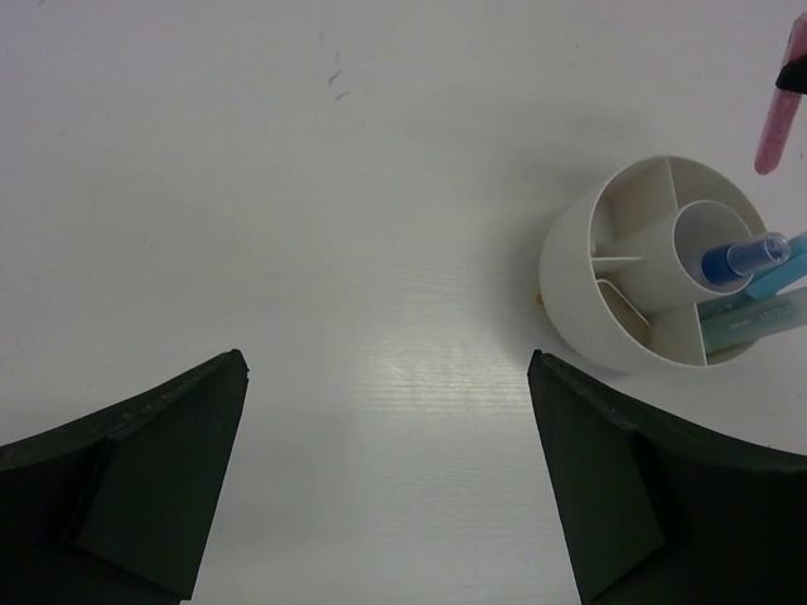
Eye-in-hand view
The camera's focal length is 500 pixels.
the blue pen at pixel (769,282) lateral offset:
right 9.6 in
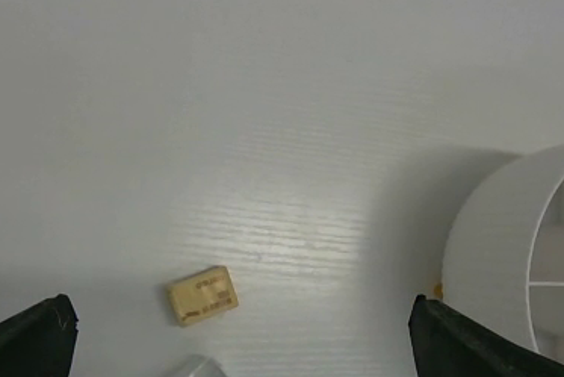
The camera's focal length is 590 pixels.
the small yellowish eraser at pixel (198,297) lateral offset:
left 1.1 in
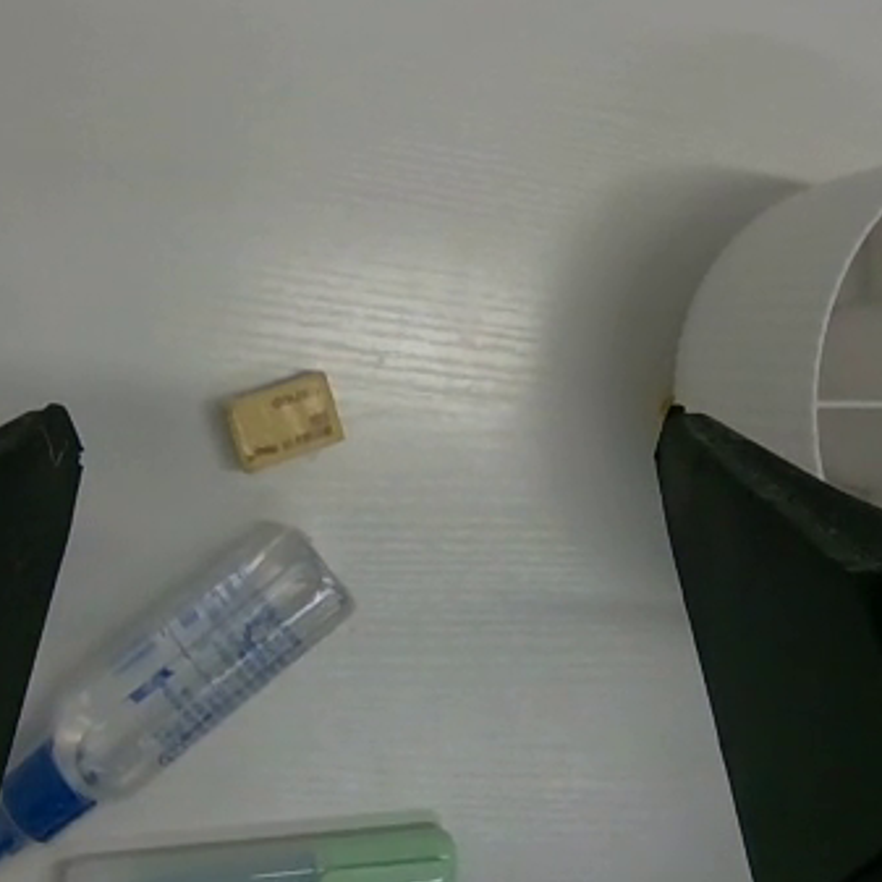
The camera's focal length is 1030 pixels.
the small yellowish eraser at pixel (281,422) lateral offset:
left 1.2 in
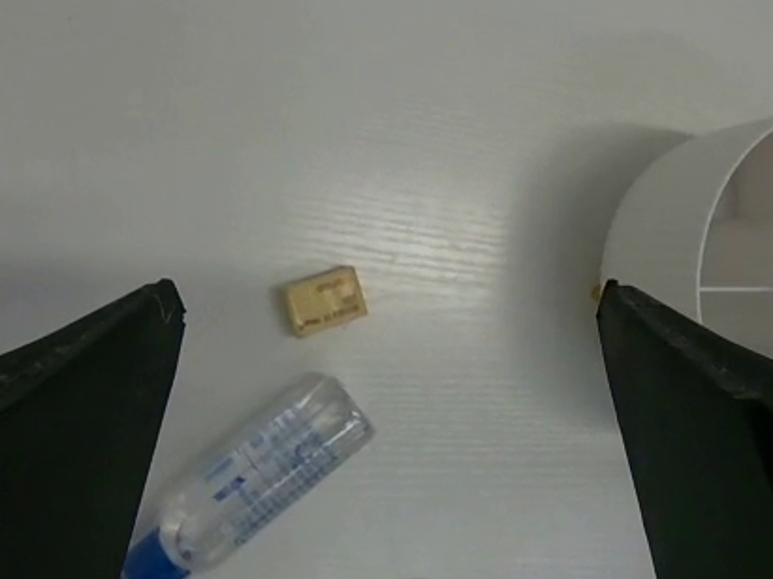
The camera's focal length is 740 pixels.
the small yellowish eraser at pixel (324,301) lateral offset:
left 1.3 in
